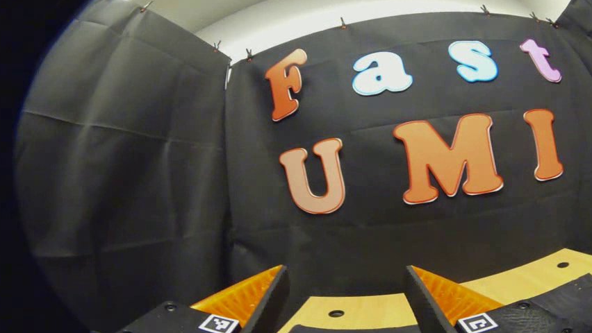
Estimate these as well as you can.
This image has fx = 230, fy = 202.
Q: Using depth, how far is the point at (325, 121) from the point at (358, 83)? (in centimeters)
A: 23.8
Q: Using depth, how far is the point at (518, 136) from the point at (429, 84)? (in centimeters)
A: 43.7
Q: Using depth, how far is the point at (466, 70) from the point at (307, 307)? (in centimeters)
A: 124.3
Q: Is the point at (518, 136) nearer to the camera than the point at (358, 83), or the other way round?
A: point at (518, 136)
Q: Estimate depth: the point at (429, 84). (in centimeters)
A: 71.2
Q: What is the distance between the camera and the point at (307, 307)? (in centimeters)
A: 66.2
